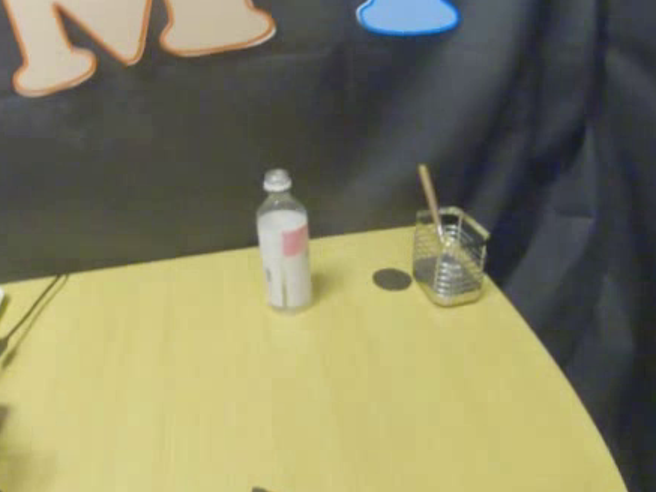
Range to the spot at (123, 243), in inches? approximately 28.1 in
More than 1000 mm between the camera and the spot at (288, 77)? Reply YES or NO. NO
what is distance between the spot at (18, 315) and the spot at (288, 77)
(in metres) approximately 0.574 m
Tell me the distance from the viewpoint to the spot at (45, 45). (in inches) approximately 20.9 in
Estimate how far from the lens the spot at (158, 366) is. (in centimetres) approximately 51.7 cm
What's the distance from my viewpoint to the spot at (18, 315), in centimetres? approximately 60.2 cm
